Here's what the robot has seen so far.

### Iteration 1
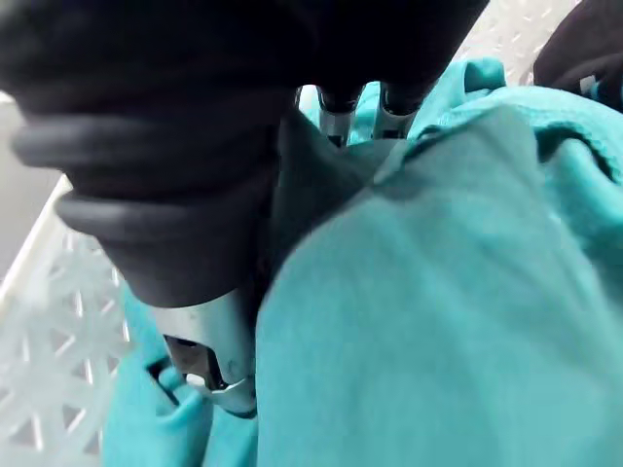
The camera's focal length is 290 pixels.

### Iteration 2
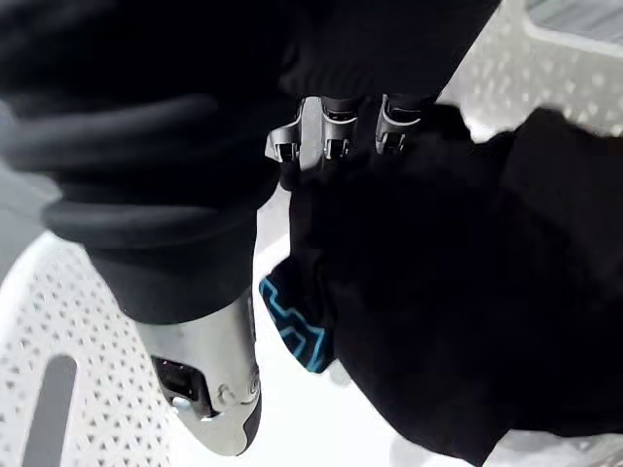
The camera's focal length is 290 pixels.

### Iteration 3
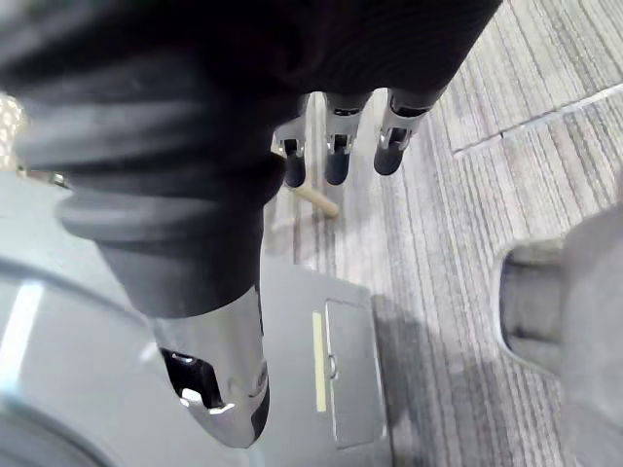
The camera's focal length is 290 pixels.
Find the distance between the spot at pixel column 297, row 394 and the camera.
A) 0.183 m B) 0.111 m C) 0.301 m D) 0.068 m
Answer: C) 0.301 m
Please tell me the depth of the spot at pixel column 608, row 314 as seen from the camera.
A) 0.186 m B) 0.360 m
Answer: A) 0.186 m
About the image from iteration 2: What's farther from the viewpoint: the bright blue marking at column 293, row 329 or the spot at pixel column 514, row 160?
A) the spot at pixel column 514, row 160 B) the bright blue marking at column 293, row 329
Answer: B) the bright blue marking at column 293, row 329
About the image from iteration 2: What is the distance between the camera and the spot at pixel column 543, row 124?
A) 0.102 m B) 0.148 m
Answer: B) 0.148 m
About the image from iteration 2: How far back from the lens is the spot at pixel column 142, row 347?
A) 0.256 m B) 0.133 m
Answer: A) 0.256 m
